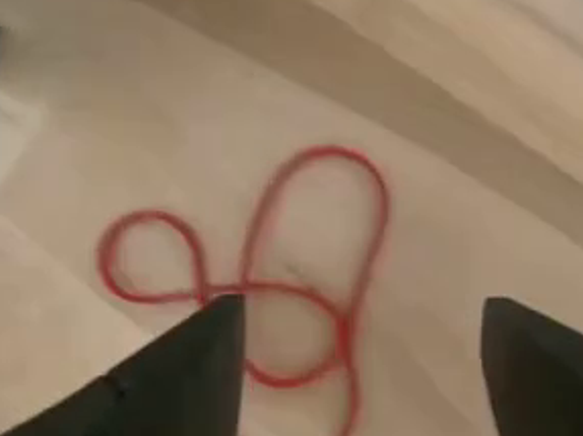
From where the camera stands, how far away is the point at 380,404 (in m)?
0.16

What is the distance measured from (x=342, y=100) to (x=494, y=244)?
51 mm

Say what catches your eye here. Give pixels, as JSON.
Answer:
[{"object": "red rubber band", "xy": [258, 297]}]

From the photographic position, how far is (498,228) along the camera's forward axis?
15.4 cm

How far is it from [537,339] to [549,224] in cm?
7.3

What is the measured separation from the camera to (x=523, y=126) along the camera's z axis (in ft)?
0.51

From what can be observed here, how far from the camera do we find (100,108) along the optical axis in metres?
0.17

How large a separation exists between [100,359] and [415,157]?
9.4 centimetres

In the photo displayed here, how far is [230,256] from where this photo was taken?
0.17m

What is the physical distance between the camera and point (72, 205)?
0.568 ft

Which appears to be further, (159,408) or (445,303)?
(445,303)

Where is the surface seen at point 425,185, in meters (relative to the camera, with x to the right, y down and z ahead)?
(0.032, -0.008, 0.157)

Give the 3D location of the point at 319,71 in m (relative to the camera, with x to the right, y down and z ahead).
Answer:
(0.007, -0.037, 0.164)

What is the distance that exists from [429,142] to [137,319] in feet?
0.28

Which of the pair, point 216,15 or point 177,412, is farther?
point 216,15

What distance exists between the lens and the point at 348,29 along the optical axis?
0.16m

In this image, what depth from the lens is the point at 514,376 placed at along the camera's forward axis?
0.09 meters
